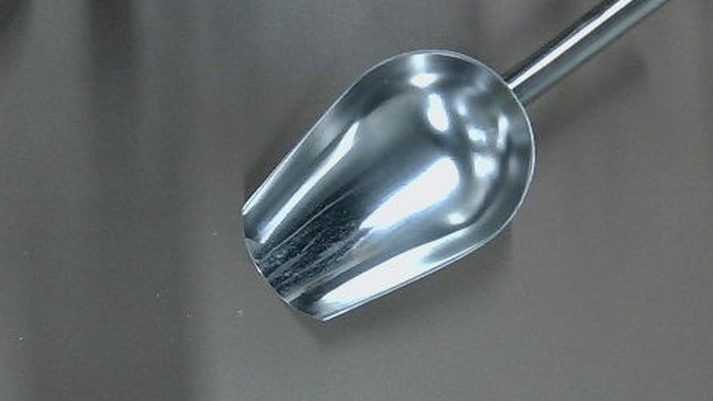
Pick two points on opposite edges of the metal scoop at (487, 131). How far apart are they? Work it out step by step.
Physical size ≈ 8.0 cm
Endpoints: (409, 53), (531, 176)
Size in pixels = √((531 - 409)² + (176 - 53)²) = 173 px
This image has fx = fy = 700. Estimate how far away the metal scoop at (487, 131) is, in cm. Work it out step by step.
Distance from the camera = focal length × physical size / size in pixels = 700 × 8.0 / 173 = 32.4 cm
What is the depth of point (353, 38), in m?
0.360
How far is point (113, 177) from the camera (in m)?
0.361
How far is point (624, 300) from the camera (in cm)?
36.1
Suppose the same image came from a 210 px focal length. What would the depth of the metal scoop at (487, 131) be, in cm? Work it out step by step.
Distance from the camera = focal length × physical size / size in pixels = 210 × 8.0 / 173 = 9.7 cm
